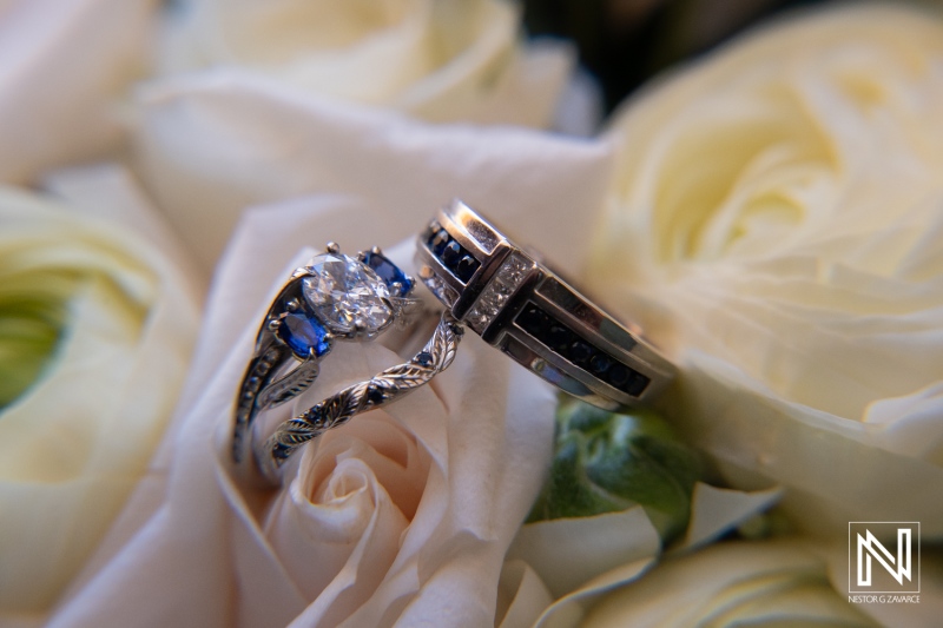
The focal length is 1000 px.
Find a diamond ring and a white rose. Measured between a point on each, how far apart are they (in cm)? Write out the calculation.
Diamond ring: pixel (536, 314), depth: about 7.3 cm
White rose: pixel (382, 465), depth: about 6.8 cm
Offset across the image: about 1.5 cm
Depth offset = 7.3 - 6.8 = 0.5 cm
Straight-line distance = sqrt(offset across the image^2 + depth offset^2) = sqrt(1.5^2 + 0.5^2) = 1.6 cm
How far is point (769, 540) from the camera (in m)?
0.071
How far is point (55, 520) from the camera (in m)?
0.073
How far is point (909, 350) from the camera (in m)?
0.065
